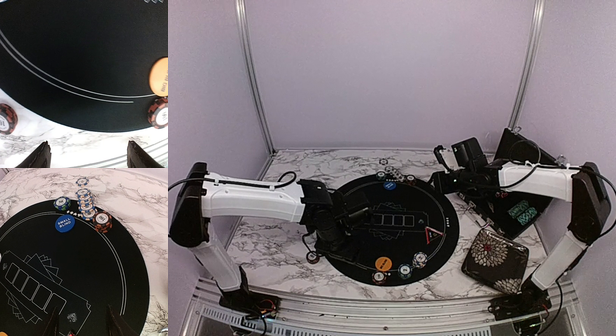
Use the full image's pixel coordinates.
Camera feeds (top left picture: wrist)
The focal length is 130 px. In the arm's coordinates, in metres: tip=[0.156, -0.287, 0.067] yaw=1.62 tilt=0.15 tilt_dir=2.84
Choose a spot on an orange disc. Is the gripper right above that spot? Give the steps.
Orange disc: at (165, 76)
Spot straight below the gripper: (85, 114)
Gap right in the picture: about 0.096 m
Gap up in the picture: about 0.044 m
Picture right, in the arm's axes = (cos(yaw), sin(yaw)) = (cos(1.62), sin(1.62)) = (-0.049, 0.999)
Picture up, in the arm's axes = (-sin(yaw), cos(yaw)) = (-0.999, -0.049)
Move = gap right * picture right + gap up * picture up = 0.096 * (-0.049, 0.999) + 0.044 * (-0.999, -0.049) = (-0.049, 0.094) m
Target = tip + move = (0.156, -0.287) + (-0.049, 0.094) = (0.107, -0.193) m
Distance to move = sqrt((-0.049)^2 + 0.094^2) = 0.106 m
Lined up (within 0.02 m)? 0.106 >= 0.02, so no
